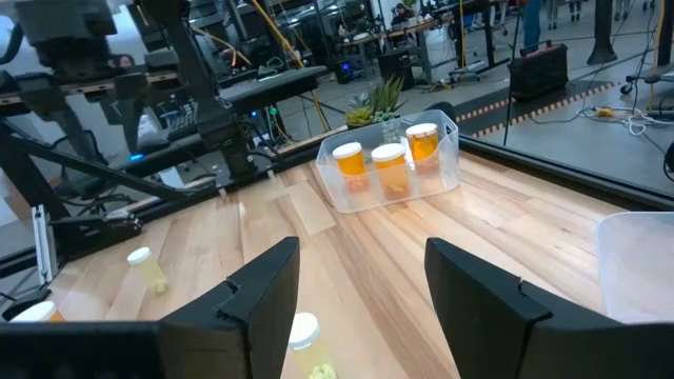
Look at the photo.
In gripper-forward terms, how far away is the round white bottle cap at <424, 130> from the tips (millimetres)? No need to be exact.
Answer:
413 mm
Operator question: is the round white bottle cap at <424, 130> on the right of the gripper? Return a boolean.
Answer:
true
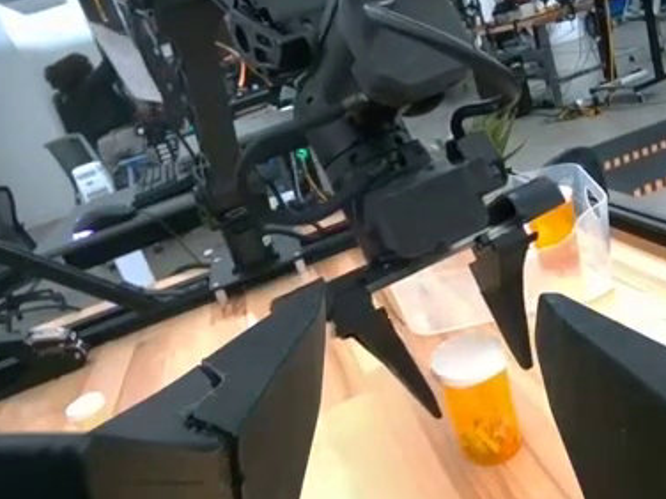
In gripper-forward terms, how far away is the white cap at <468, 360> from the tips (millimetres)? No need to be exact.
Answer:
192 mm
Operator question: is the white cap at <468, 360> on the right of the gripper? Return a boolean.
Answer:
true
